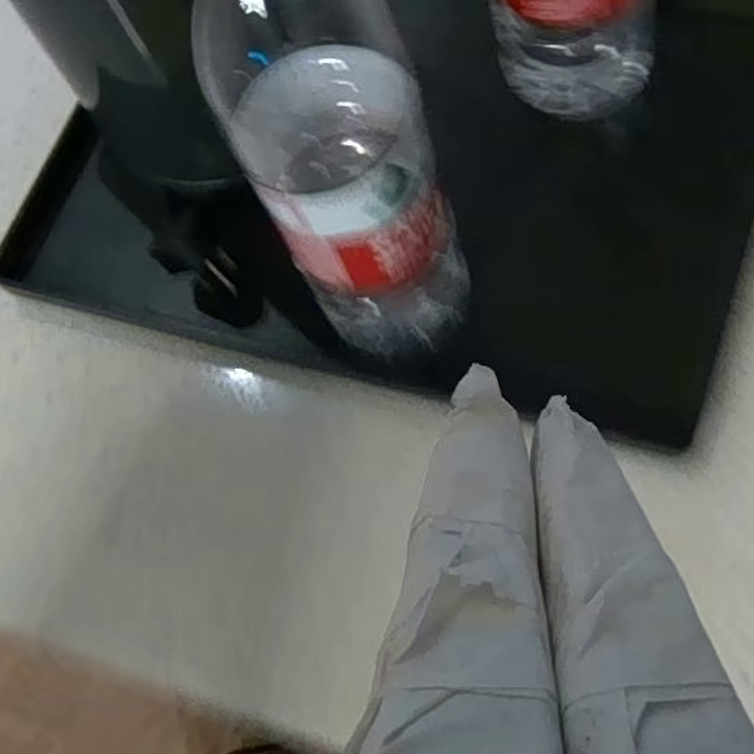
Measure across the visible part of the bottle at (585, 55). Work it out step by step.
Physical size ≈ 6.9 cm
Opposite edges: (499, 55), (652, 55)
Size in the image = 652 - 499 = 153 px
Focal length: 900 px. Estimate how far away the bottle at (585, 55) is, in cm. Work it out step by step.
Distance = focal length × physical size / size in the image = 900 × 6.9 / 153 = 40.6 cm
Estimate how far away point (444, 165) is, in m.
0.406
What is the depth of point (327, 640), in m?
0.352
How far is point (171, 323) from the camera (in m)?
0.398
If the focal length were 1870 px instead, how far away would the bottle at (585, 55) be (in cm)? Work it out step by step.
Distance = focal length × physical size / size in the image = 1870 × 6.9 / 153 = 84.3 cm
